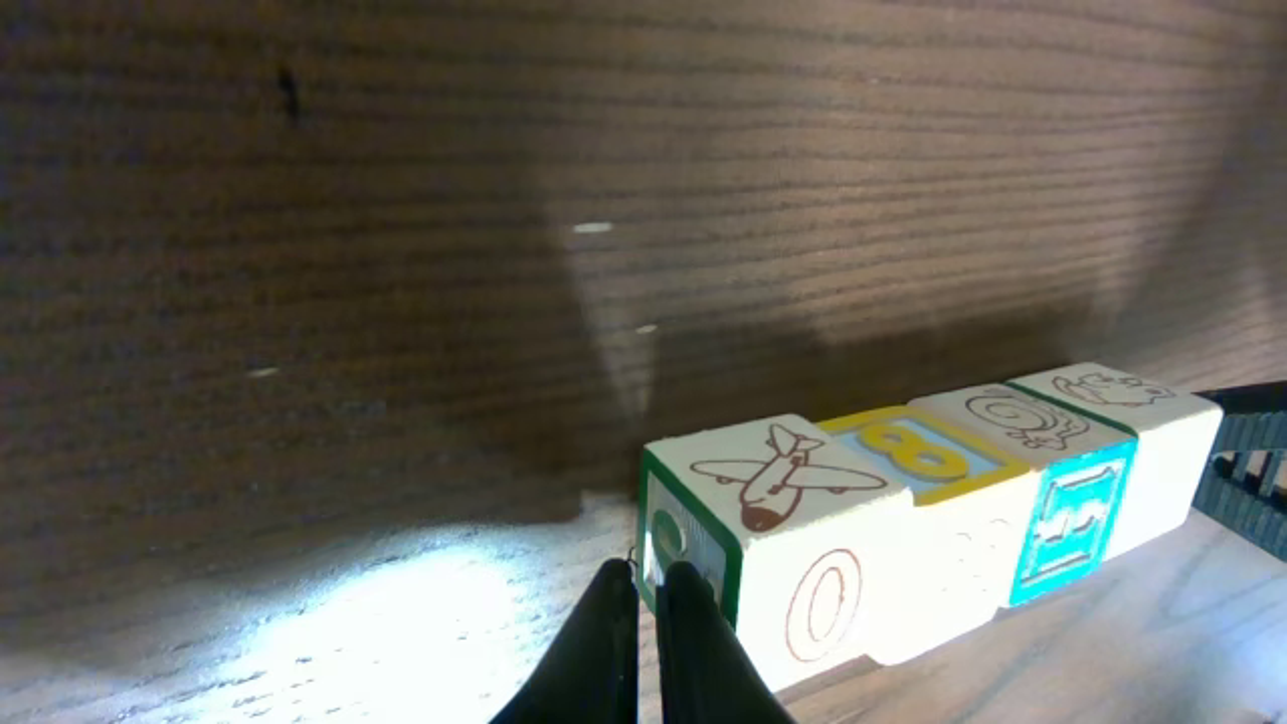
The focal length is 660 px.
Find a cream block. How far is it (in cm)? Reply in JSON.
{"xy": [1147, 409], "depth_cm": 12.8}
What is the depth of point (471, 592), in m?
0.101
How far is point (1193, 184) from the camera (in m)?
0.162
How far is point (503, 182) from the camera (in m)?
0.084
